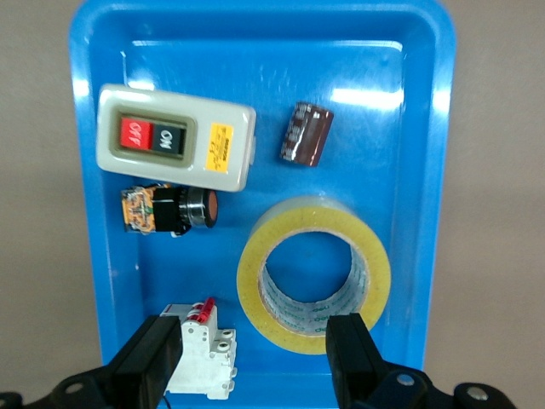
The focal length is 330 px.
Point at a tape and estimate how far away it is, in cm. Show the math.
Position in the image: (292, 324)
Edges: (244, 309), (376, 237)
Apparent size = sqrt((376 - 244)^2 + (309 - 237)^2) = 150 px
True size ≈ 10.6 cm
Depth = focal length * true size / apparent size = 330 * 10.6 / 150 = 23.3 cm
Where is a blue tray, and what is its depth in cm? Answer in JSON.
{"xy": [370, 60], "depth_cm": 24.8}
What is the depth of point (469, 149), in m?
0.261
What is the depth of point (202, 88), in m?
0.253
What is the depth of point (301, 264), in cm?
28.4
